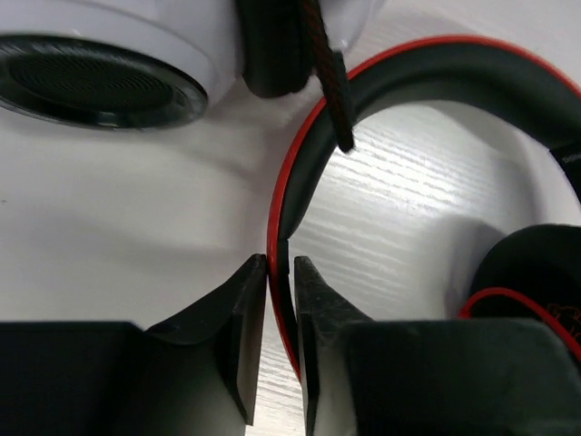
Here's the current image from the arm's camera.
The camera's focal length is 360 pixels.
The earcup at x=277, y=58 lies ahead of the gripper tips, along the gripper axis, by 0.02 meters.
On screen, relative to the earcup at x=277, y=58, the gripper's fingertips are lower.
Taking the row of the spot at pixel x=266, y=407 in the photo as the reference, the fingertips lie above it.
